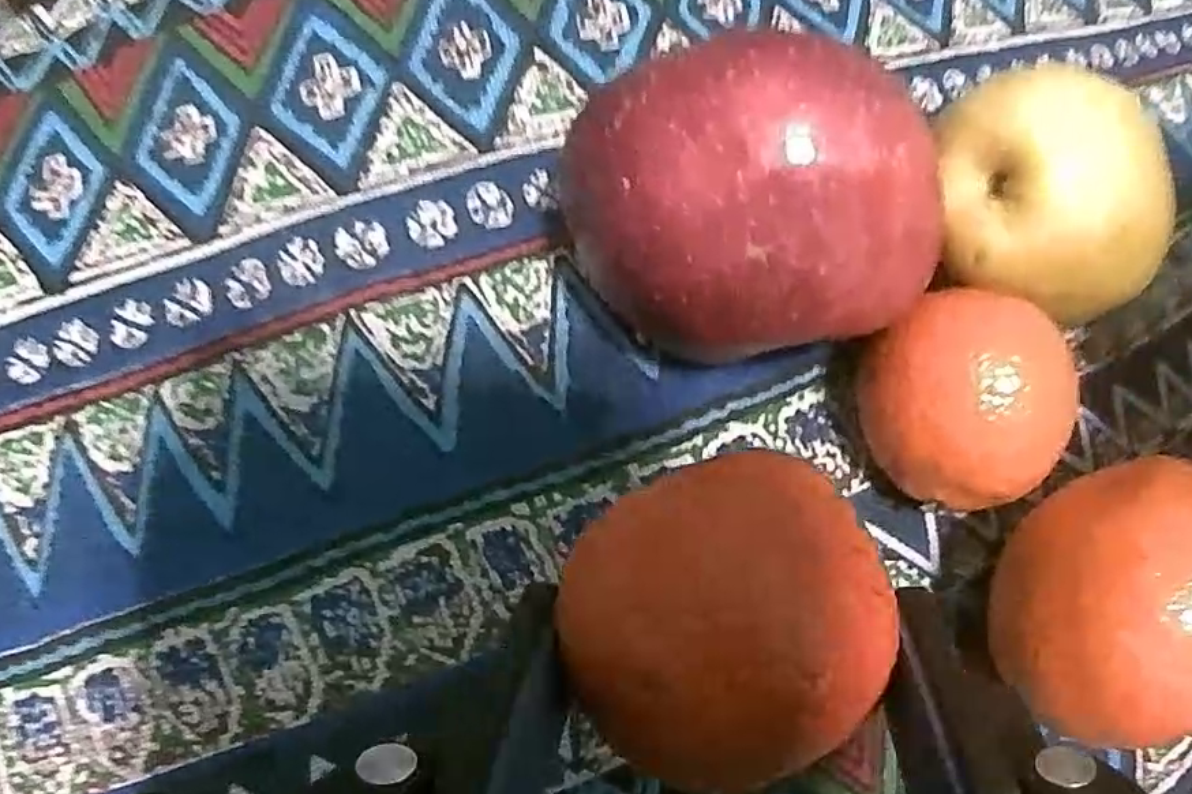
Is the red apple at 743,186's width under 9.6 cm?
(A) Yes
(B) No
A
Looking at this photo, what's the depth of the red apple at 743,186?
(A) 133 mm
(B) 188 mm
A
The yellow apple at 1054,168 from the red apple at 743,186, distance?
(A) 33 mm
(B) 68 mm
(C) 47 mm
B
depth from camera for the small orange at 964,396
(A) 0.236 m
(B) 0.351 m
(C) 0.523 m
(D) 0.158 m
D
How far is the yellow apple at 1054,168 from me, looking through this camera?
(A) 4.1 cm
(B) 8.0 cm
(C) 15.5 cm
C
